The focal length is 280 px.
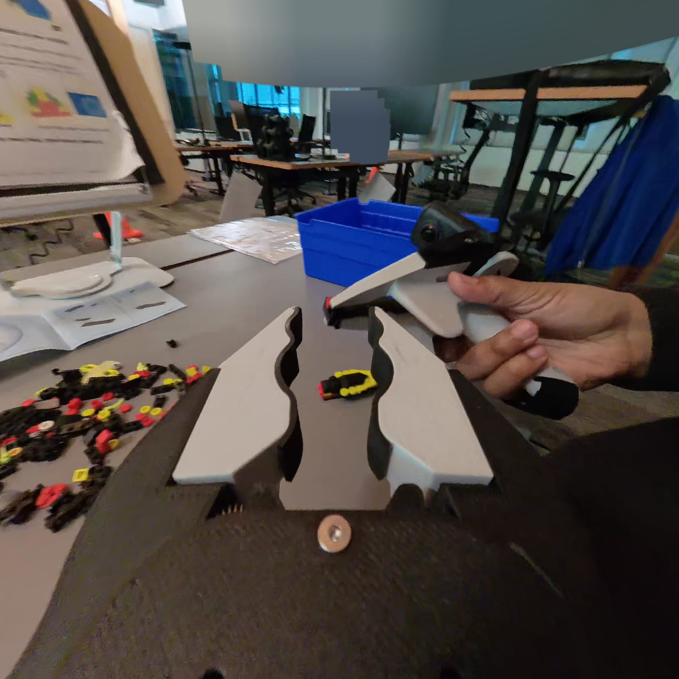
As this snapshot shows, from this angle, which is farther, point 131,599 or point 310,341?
point 310,341

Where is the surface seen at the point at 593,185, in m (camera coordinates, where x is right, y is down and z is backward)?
(1.227, -0.743, -1.373)

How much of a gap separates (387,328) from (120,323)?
1.274ft

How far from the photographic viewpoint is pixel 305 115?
11.142ft

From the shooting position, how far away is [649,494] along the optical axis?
165 millimetres

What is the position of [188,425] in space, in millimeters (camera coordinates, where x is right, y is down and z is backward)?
(-39, 22, -74)

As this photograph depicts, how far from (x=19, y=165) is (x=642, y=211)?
84.41 inches

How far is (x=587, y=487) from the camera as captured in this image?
182mm

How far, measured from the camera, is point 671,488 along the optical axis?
164 millimetres

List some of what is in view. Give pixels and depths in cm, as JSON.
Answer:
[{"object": "grey table", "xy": [239, 294], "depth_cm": 44.9}, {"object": "blue bin", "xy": [352, 238], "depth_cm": 42.1}, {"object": "open booklet", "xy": [92, 316], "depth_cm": 37.1}, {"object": "plastic sheet", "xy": [253, 237], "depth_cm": 67.5}, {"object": "paper stand", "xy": [73, 279], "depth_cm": 43.5}]

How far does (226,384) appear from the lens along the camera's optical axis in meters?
0.09

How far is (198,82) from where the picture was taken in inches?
182.58

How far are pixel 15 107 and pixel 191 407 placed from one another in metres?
0.45

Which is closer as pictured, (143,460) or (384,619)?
(384,619)

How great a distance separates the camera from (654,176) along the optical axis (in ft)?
4.25

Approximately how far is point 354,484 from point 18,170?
0.45 m

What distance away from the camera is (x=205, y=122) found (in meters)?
4.83

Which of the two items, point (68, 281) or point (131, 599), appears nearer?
point (131, 599)
